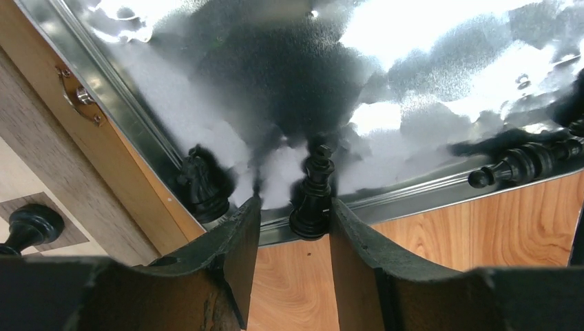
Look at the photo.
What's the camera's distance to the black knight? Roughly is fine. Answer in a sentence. It's roughly 0.14 m from the lens.
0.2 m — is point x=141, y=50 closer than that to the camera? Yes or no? yes
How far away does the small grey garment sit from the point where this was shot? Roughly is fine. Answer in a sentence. I can't find the small grey garment in this picture.
